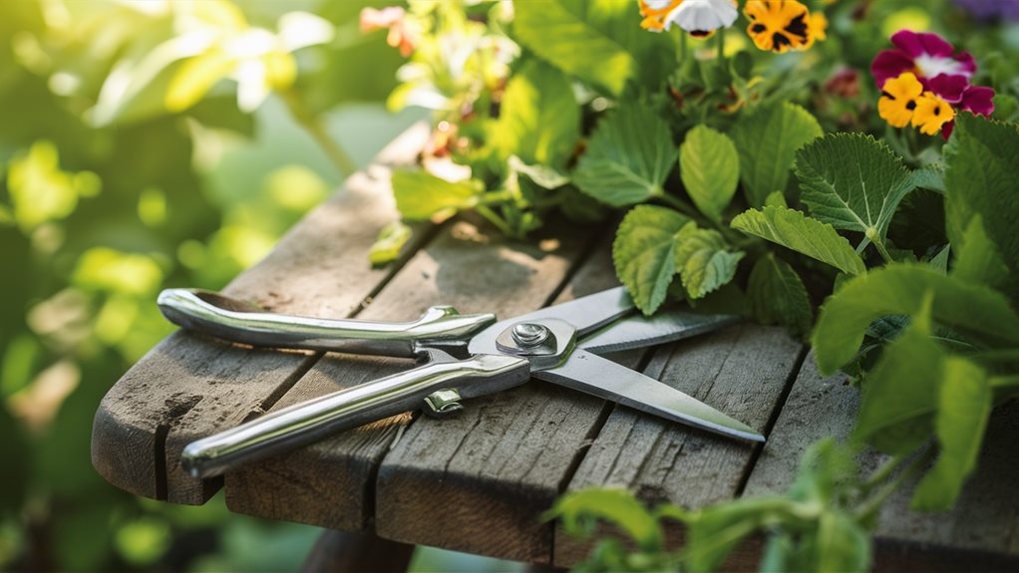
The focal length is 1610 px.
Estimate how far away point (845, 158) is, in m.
0.540
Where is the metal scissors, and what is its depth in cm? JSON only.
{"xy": [448, 365], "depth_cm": 53.9}
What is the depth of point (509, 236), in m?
0.670
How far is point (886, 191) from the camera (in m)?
0.535
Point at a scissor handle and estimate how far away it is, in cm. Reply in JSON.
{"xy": [352, 410], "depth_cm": 51.6}
